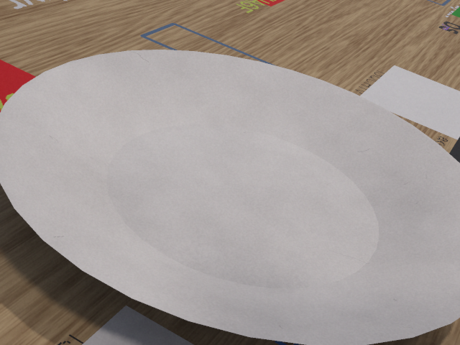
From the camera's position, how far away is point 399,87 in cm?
41.3

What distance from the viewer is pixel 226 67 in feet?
1.103

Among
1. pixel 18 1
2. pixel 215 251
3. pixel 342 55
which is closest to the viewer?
pixel 215 251

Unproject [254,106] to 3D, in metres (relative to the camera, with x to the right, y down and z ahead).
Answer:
(0.011, -0.030, 0.327)

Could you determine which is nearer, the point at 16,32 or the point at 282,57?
the point at 16,32

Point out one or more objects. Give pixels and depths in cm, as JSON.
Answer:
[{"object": "plate", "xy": [238, 195], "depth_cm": 27.1}]

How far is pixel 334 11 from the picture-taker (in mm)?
509

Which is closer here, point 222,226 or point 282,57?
point 222,226

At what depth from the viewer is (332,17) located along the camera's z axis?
19.51 inches

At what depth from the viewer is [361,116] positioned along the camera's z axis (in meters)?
0.326

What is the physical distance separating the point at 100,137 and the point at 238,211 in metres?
0.063

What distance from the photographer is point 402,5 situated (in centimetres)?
56.1

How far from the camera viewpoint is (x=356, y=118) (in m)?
0.325

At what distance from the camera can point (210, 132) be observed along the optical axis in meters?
0.309

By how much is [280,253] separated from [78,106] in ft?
0.332

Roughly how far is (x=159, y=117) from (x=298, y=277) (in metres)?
0.104

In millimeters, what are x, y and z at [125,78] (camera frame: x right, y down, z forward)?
(-45, -41, 309)

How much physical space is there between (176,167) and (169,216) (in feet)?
0.110
